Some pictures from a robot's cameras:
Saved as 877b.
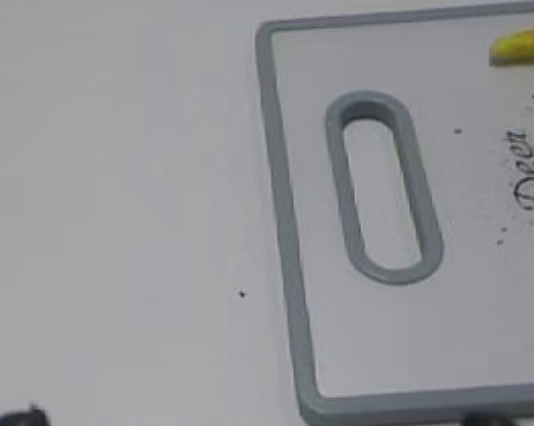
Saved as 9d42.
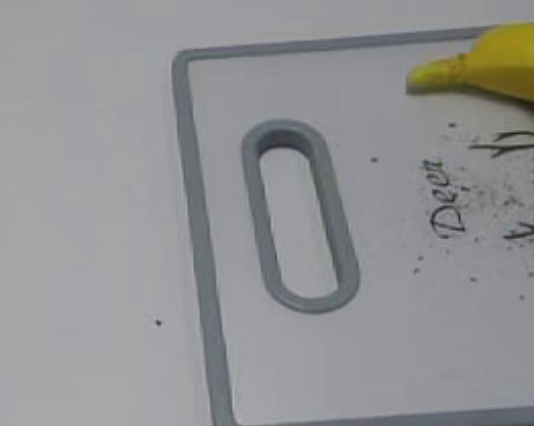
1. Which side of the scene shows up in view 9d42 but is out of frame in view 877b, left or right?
right
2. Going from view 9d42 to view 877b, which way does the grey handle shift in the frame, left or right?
right
